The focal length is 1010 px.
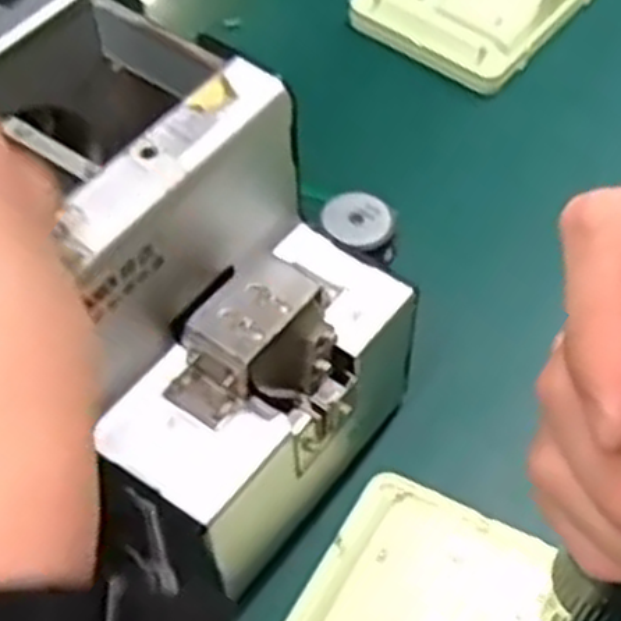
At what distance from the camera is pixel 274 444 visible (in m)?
0.346

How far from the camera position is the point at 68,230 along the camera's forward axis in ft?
1.038

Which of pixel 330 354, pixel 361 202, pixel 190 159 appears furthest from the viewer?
pixel 361 202

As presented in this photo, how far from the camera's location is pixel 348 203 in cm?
48.4

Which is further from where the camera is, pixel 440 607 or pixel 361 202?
pixel 361 202

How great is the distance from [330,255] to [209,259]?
4.5 cm

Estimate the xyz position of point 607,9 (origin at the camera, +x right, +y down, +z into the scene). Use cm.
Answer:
(17.6, -17.7, 60.8)

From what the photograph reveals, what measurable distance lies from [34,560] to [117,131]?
0.834 ft

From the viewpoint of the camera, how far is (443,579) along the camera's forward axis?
374 millimetres

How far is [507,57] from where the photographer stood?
562 millimetres

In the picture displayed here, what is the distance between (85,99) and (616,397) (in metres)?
0.270

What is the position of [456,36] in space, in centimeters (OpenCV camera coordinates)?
(8.0, -14.7, 56.9)

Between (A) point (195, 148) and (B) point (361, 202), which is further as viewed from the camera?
(B) point (361, 202)

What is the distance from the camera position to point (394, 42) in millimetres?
585

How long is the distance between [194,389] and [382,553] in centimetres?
9.7

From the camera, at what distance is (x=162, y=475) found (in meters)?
0.340

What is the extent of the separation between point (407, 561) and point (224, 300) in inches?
4.77

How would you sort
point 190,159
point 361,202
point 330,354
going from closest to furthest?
point 190,159 → point 330,354 → point 361,202

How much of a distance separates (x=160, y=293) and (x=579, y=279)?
0.669 feet

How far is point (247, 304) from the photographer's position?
1.150ft

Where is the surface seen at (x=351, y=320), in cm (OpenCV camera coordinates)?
(1.5, 0.4, 37.7)

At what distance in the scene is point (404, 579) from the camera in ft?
1.226
